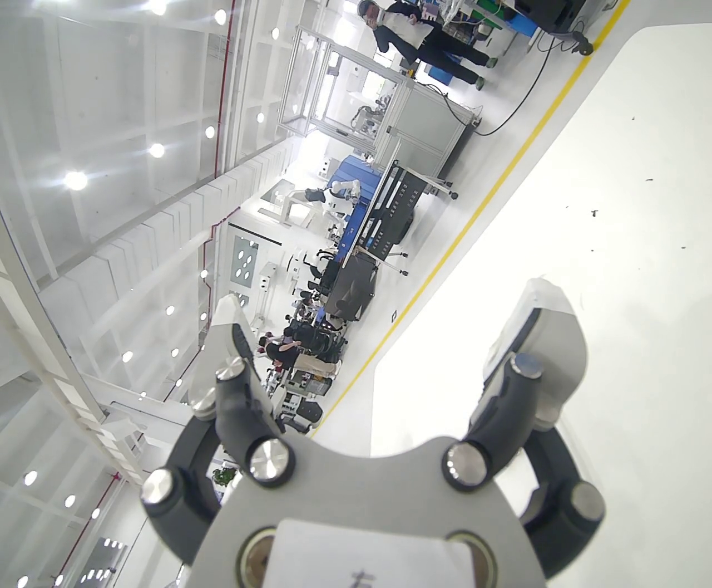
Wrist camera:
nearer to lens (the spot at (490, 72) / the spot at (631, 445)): spot at (631, 445)
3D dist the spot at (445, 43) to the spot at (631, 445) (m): 3.98
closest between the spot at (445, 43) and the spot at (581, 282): spot at (581, 282)
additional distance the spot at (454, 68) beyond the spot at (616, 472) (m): 2.82
